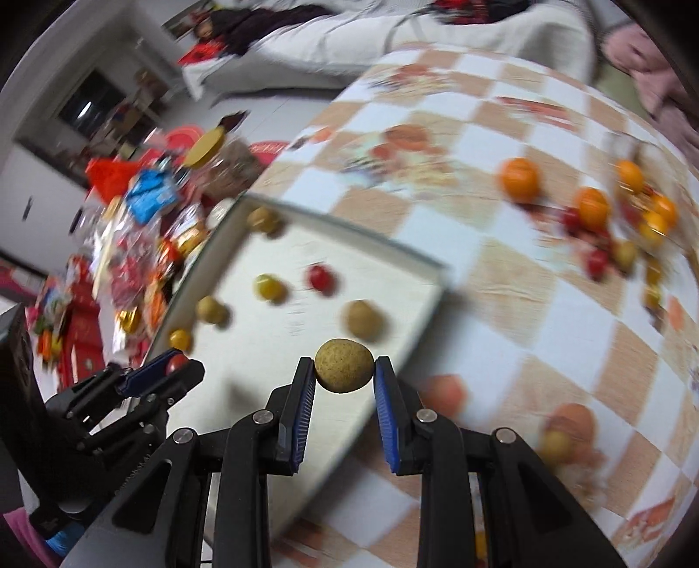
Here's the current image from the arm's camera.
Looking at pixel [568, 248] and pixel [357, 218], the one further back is pixel [357, 218].
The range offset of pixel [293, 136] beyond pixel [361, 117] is 0.928m.
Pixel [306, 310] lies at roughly 0.209m from the camera.
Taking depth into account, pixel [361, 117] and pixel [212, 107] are 2.741m apart.
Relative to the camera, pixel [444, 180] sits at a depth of 0.208m.
